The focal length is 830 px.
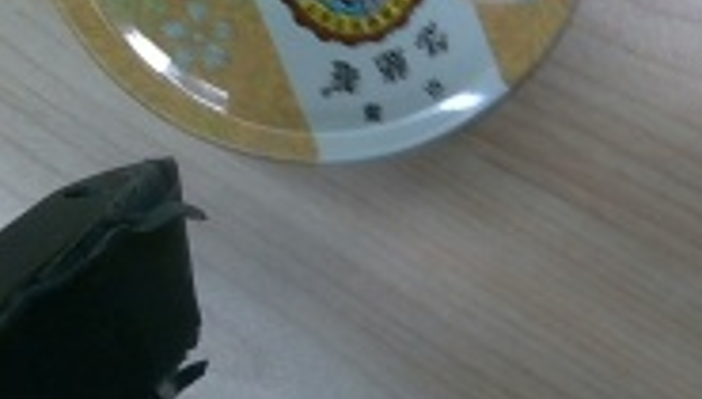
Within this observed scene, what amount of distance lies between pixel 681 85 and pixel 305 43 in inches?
2.29

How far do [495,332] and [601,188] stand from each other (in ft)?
0.095

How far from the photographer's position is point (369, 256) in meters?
0.132

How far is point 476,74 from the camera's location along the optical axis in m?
0.100

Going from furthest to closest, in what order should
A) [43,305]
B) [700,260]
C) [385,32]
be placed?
[700,260], [385,32], [43,305]

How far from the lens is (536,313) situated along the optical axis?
0.131m

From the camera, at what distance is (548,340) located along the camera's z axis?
0.131m

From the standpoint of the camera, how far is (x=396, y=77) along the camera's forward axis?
0.333ft

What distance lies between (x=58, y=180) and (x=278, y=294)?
37 millimetres

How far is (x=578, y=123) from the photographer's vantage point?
123 millimetres

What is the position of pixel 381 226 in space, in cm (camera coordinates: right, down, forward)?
(0.5, 0.4, 13.1)

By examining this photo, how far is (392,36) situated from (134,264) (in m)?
0.041

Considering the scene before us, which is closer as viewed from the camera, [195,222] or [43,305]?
[43,305]

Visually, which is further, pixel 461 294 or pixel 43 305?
pixel 461 294

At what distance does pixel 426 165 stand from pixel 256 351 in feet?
0.134

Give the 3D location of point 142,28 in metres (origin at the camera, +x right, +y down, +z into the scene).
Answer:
(-0.024, -0.021, 0.105)

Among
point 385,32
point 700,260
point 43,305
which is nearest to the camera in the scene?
point 43,305

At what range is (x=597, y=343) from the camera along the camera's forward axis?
13.0 cm

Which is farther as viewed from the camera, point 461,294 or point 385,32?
point 461,294

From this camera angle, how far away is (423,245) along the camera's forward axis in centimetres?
13.1

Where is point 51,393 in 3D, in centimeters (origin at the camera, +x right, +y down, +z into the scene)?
(-2.3, 1.5, 7.1)

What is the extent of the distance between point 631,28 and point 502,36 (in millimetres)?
32

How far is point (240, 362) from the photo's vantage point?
0.139 meters
